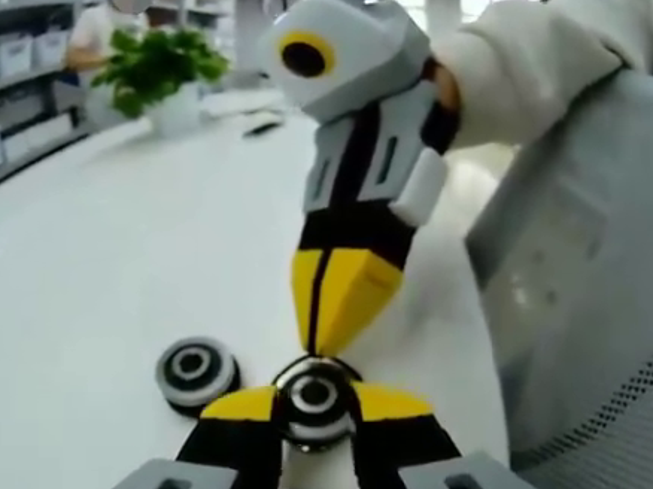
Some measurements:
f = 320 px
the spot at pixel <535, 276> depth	20 cm
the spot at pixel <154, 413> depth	13 cm
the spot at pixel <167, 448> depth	11 cm
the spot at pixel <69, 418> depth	11 cm
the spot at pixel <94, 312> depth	19 cm
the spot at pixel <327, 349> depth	13 cm
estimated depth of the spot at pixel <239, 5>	364 cm
